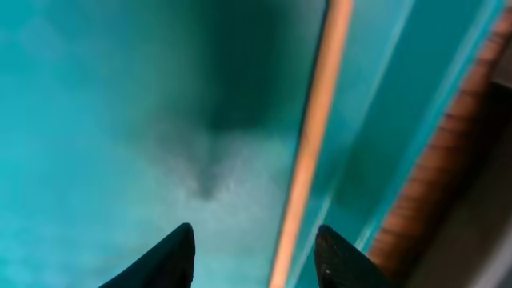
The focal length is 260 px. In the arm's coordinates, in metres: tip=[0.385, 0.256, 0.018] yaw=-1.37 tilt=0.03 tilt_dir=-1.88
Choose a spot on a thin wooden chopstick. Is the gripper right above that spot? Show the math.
Thin wooden chopstick: at (314, 152)
Spot straight below the gripper: (252, 207)
Offset right in the picture ≈ 0.023 m
Offset up in the picture ≈ 0.027 m
Picture right, in the arm's axes = (cos(yaw), sin(yaw)) = (cos(-1.37), sin(-1.37)) = (0.199, -0.980)
Picture up, in the arm's axes = (-sin(yaw), cos(yaw)) = (0.980, 0.199)
Move = offset right * picture right + offset up * picture up = 0.023 * (0.199, -0.980) + 0.027 * (0.980, 0.199) = (0.031, -0.017) m
Target = tip + move = (0.385, 0.256) + (0.031, -0.017) = (0.416, 0.239) m
Distance to move = sqrt(0.031^2 + (-0.017)^2) = 0.035 m
Lined up (within 0.02 m)? 0.035 >= 0.02, so no
